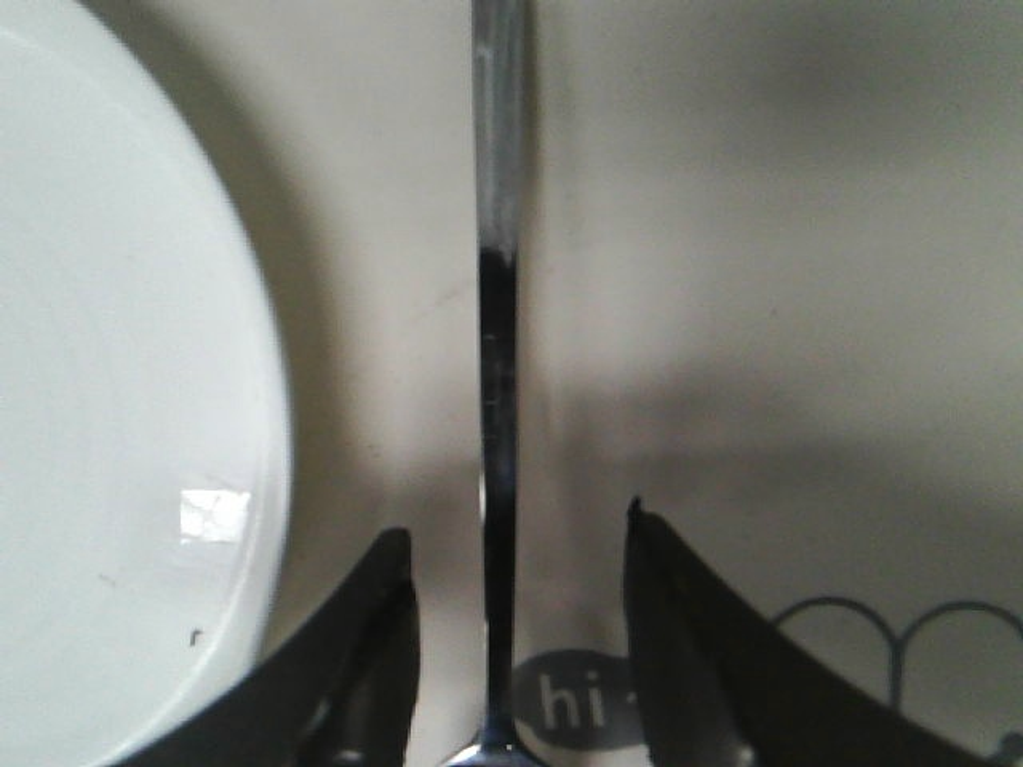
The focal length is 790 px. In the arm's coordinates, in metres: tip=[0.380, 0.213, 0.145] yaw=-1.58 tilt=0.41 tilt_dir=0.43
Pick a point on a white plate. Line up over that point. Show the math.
White plate: at (144, 414)
Going straight down, the gripper lands at: (551, 544)
Error right in the picture ≈ -0.075 m
Error up in the picture ≈ 0.024 m
Picture right, in the arm's axes = (cos(yaw), sin(yaw)) = (cos(-1.58), sin(-1.58)) = (-0.009, -1.000)
Picture up, in the arm's axes = (-sin(yaw), cos(yaw)) = (1.000, -0.009)
Move = error right × picture right + error up × picture up = -0.075 × (-0.009, -1.000) + 0.024 × (1.000, -0.009) = (0.025, 0.075) m
New position = tip + move = (0.380, 0.213) + (0.025, 0.075) = (0.405, 0.288) m
Length of the move = √(0.025² + 0.075²) = 0.079 m
Already lined up (within 0.02 m)? 0.079 ≥ 0.02, so no
